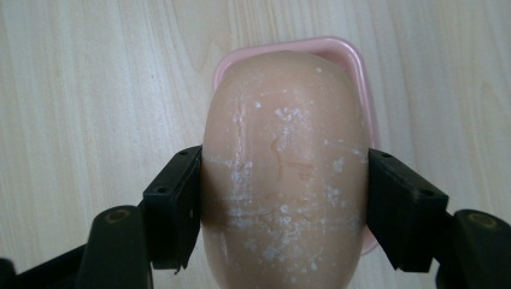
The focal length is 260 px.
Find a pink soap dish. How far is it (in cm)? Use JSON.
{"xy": [330, 48], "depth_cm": 14.4}
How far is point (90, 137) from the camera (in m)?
0.181
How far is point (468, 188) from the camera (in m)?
0.169
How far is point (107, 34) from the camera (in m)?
0.182
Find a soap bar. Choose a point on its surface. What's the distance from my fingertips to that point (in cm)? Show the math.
Where the fingertips would meet: at (275, 159), depth ≈ 11.2 cm
Soap bar: at (286, 143), depth ≈ 7.2 cm
Ahead = object depth − fingertip depth = 7.2 − 11.2 = -4.0 cm
Right of the fingertips ≈ 0.0 cm
Down from the fingertips ≈ -0.7 cm
Total distance = √(ahead² + right² + down²) = √((-4.0)² + 0.0² + (-0.7)²) = 4.1 cm
